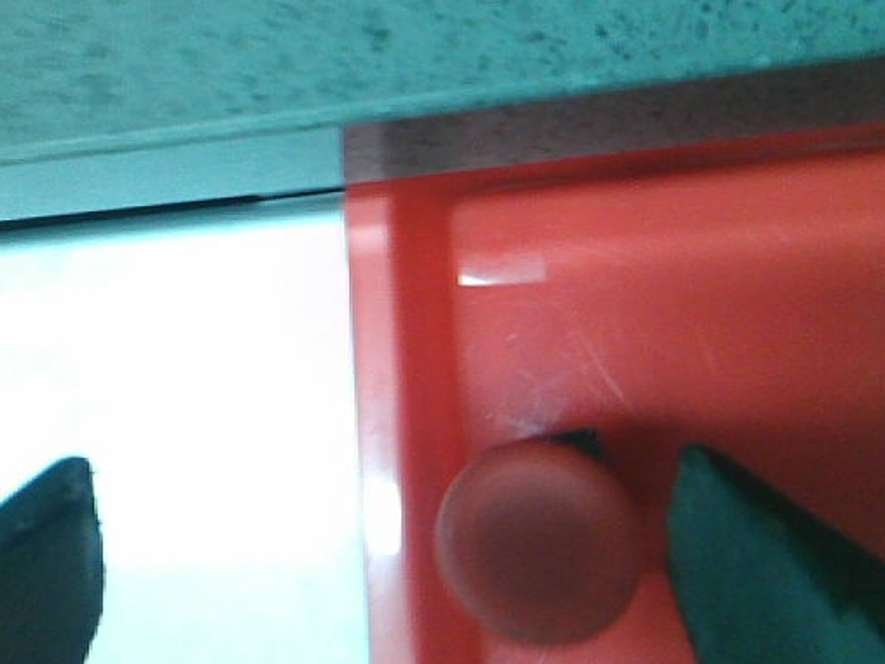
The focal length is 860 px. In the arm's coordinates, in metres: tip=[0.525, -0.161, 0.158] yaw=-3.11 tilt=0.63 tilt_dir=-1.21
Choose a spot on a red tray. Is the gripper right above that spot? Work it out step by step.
Red tray: pixel (739, 296)
Going straight down, the gripper lands at: (464, 508)
Gap right in the image ≈ 0.064 m
Gap up in the image ≈ 0.052 m
Image right, in the arm's axes = (cos(yaw), sin(yaw)) = (cos(-3.11), sin(-3.11)) = (-1.000, -0.032)
Image up, in the arm's axes = (-sin(yaw), cos(yaw)) = (0.032, -1.000)
Move = gap right * image right + gap up * image up = 0.064 * (-1.000, -0.032) + 0.052 * (0.032, -1.000) = (-0.062, -0.054) m
Goal = tip + move = (0.525, -0.161) + (-0.062, -0.054) = (0.463, -0.215) m
Distance to move = sqrt((-0.062)^2 + (-0.054)^2) = 0.082 m
Lined up (within 0.02 m)? 0.082 >= 0.02, so no
